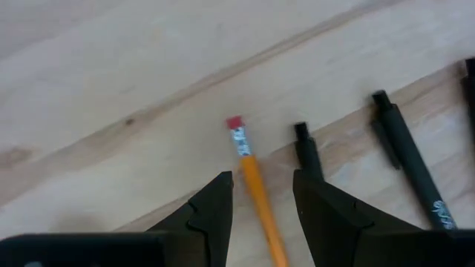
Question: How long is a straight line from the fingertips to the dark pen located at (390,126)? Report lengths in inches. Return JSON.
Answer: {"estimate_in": 2.9}

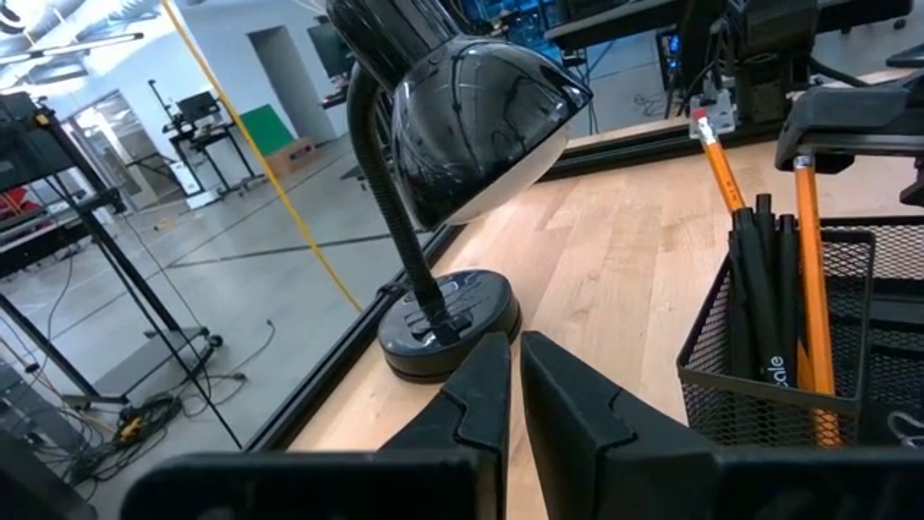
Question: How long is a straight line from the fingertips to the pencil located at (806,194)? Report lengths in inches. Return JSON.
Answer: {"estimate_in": 8.4}

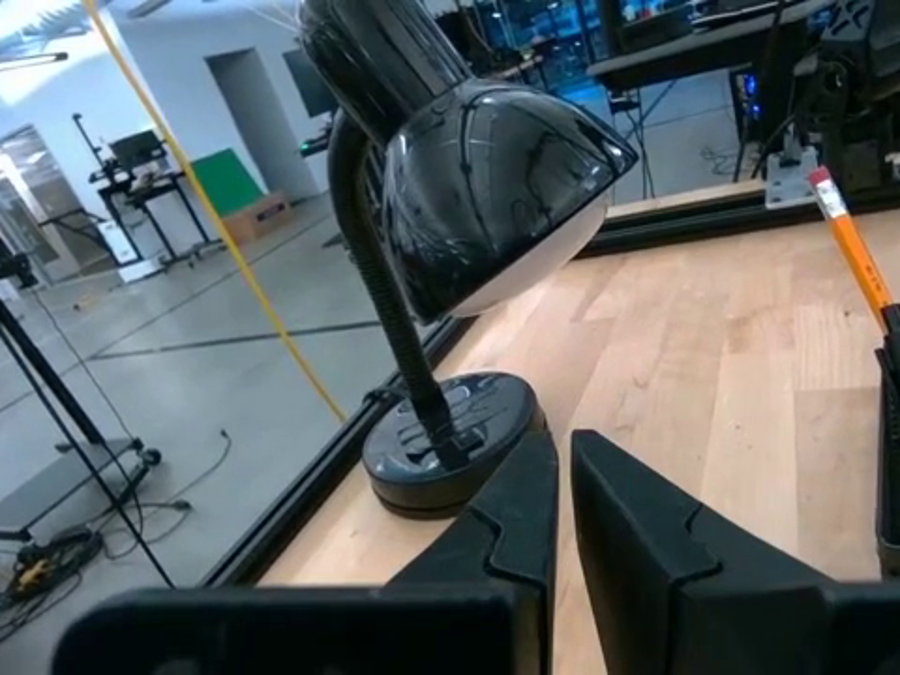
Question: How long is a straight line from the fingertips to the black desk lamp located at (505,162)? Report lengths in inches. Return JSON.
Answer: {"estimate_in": 7.1}

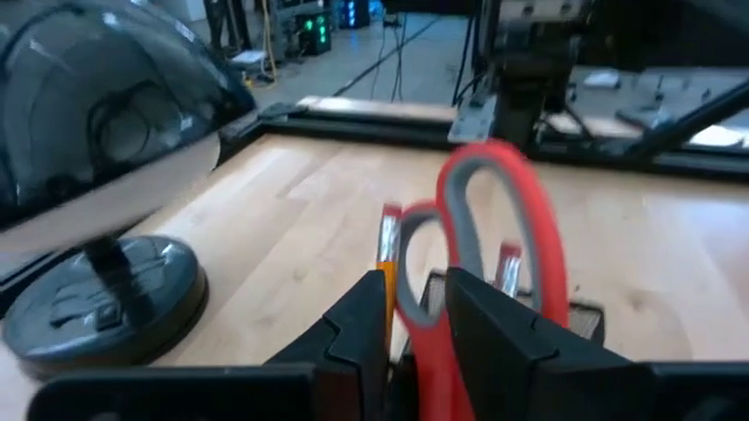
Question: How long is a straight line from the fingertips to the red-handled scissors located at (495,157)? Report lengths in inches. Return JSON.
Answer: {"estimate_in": 1.8}

